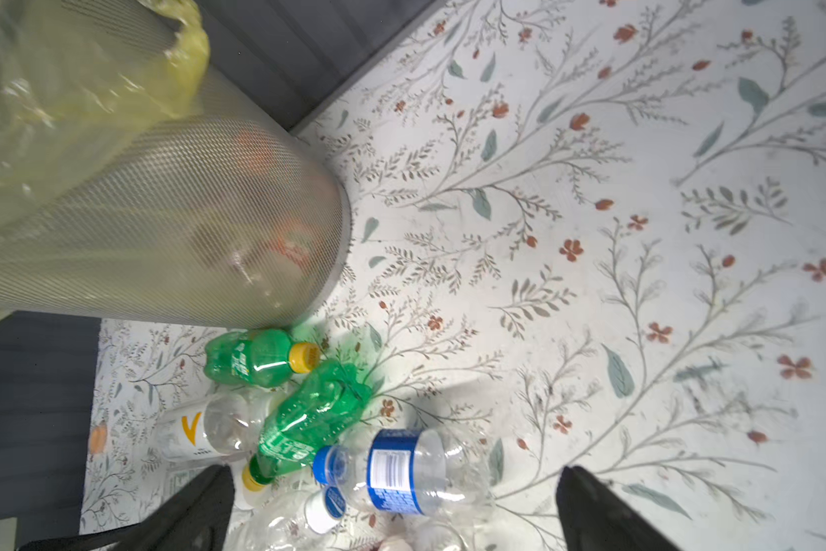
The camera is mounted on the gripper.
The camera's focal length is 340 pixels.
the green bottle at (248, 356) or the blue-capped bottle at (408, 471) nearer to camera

The blue-capped bottle.

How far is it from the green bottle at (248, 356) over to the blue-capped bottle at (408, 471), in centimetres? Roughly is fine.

21 cm.

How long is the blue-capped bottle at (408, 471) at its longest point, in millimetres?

150 mm.

